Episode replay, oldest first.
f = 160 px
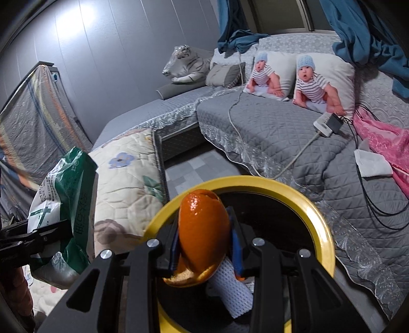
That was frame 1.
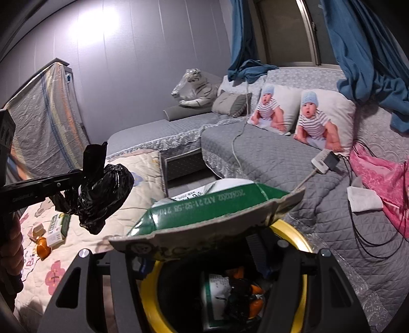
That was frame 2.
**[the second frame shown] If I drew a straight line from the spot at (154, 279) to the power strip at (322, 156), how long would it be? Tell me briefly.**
Estimated: 0.726 metres.

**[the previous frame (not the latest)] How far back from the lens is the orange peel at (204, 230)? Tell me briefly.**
Somewhere near 0.082 metres.

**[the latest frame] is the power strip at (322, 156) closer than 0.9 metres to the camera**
Yes

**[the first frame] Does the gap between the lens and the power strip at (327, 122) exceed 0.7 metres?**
No

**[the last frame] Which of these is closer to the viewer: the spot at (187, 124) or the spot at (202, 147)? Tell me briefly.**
the spot at (202, 147)

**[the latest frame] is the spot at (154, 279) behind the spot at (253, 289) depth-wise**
No

